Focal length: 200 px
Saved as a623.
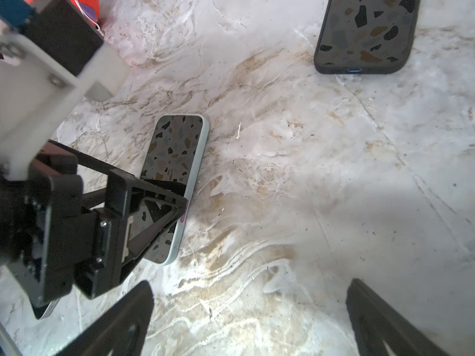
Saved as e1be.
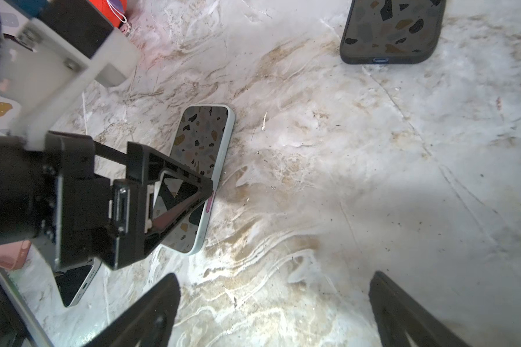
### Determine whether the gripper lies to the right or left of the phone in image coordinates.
Left

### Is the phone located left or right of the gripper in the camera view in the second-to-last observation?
Right

